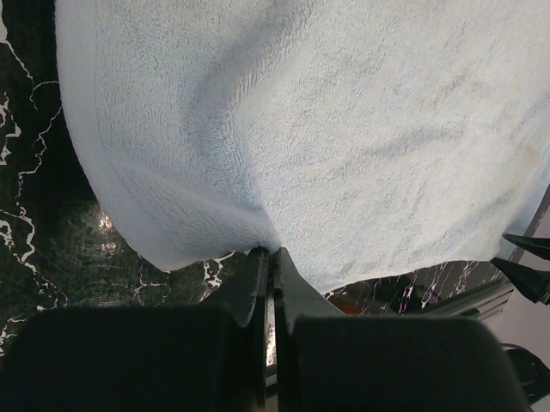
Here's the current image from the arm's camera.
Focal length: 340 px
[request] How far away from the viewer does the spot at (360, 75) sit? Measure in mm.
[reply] approximately 217 millimetres
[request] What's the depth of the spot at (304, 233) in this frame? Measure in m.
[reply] approximately 0.241 metres
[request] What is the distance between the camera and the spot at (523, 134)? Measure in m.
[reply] approximately 0.421 metres
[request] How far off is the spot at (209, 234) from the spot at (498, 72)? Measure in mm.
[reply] approximately 335 millimetres
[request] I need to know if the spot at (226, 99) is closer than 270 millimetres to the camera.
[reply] yes
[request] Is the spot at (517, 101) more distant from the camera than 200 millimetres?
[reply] yes
